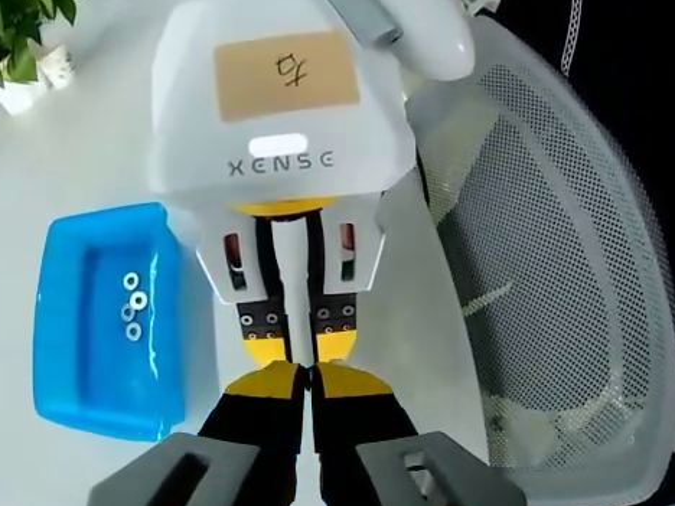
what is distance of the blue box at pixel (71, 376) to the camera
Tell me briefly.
Maybe 16.5 cm.
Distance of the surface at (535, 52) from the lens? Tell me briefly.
17.9 cm or so.
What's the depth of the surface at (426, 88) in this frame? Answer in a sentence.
That's 28.5 cm.
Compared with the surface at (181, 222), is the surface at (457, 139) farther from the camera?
yes
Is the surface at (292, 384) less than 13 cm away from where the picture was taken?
yes
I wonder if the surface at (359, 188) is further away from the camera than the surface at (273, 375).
no
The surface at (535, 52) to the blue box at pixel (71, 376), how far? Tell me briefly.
About 48.1 cm, straight-line.
